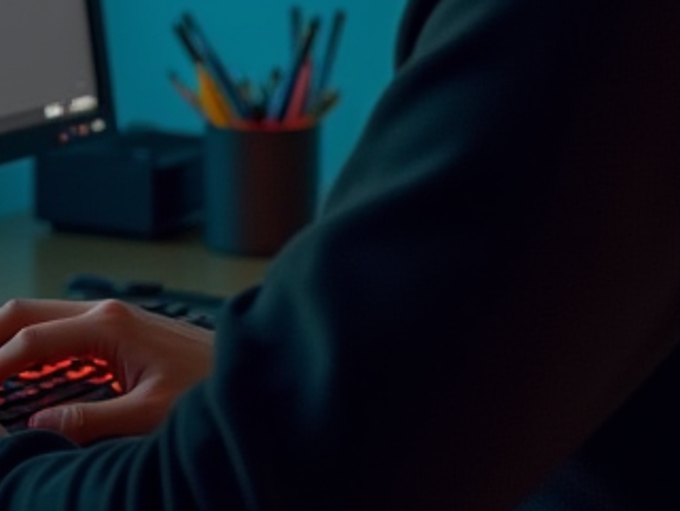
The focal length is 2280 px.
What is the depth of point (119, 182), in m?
2.002
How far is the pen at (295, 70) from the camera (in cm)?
197.9
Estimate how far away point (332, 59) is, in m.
2.055
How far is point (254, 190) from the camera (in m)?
1.918
